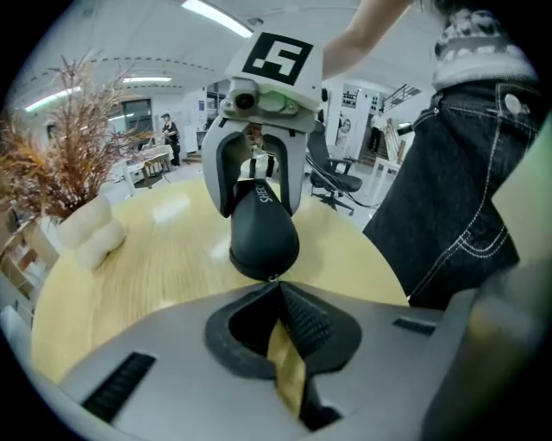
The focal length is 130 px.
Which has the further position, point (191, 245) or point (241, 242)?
point (191, 245)

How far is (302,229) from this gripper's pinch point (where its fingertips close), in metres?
0.095

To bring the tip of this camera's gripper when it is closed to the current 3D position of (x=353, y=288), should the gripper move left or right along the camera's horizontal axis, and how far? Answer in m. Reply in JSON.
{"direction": "right", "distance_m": 0.074}

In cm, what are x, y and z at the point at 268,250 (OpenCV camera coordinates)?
(-0.6, 2.3, 9.2)

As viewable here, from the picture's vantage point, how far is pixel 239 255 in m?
0.095

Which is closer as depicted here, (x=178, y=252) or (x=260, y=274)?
(x=260, y=274)

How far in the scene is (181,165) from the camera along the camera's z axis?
11.010ft

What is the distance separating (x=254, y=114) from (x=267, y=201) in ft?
0.294

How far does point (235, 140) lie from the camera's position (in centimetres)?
12.3

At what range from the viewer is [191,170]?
2980 millimetres

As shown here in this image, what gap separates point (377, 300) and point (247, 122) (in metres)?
0.247

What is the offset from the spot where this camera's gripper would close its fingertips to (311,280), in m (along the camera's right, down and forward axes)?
(0.028, 0.011, 0.015)

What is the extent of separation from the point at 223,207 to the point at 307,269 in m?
0.113

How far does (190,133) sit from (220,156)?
6052 millimetres

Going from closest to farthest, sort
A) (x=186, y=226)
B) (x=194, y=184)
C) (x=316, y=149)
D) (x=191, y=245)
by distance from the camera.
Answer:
(x=191, y=245)
(x=186, y=226)
(x=194, y=184)
(x=316, y=149)

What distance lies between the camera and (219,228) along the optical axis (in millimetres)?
174

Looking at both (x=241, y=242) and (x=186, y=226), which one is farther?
(x=186, y=226)

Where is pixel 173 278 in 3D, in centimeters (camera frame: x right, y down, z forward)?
(-10.5, 6.2, 10.5)

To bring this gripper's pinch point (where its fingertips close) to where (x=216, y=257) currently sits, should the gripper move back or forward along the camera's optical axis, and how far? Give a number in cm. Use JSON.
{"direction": "forward", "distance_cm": 2.6}

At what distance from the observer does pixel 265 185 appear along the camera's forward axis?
158 millimetres

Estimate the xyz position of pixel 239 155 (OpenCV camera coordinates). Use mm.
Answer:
(-50, -85, 160)

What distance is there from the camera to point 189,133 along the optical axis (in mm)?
3938

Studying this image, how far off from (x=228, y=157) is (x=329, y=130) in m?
3.138

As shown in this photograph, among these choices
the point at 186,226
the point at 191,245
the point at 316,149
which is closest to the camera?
the point at 191,245

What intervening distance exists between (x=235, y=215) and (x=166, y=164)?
4.456 metres

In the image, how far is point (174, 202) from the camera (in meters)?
0.220

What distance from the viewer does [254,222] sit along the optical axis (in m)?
0.107
